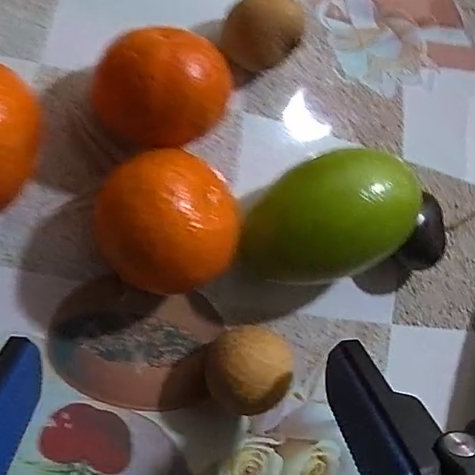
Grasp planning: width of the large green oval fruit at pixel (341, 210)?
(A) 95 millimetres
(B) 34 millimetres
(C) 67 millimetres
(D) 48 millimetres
(B)
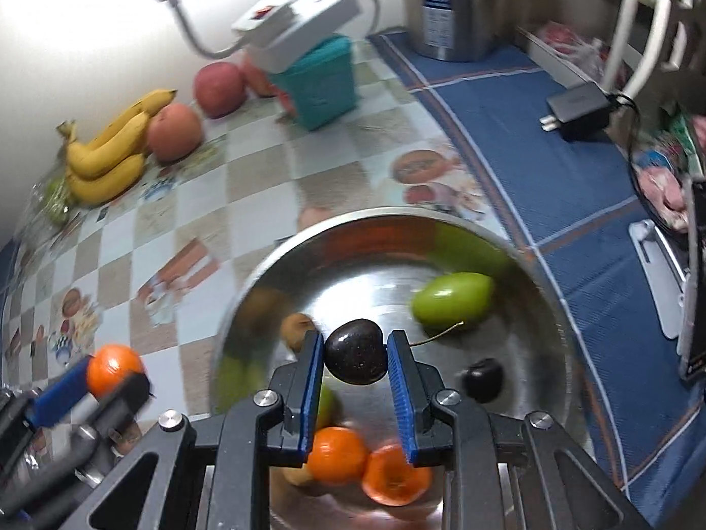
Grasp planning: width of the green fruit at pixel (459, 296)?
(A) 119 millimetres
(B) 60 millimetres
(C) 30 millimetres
(C)
